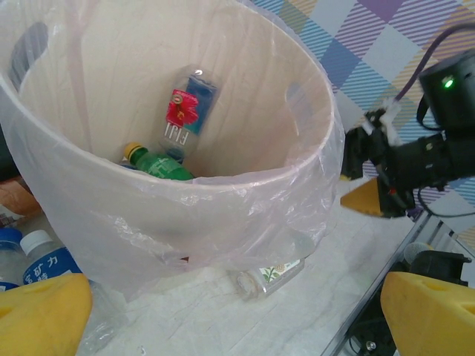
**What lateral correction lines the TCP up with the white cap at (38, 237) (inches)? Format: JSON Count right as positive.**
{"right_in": -9.3}

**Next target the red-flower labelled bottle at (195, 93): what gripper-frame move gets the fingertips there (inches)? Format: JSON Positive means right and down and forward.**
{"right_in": -1.9, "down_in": -0.3, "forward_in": 12.4}

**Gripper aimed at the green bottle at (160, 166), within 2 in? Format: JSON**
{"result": false}

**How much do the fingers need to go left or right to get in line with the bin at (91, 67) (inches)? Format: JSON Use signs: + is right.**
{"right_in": -6.1}

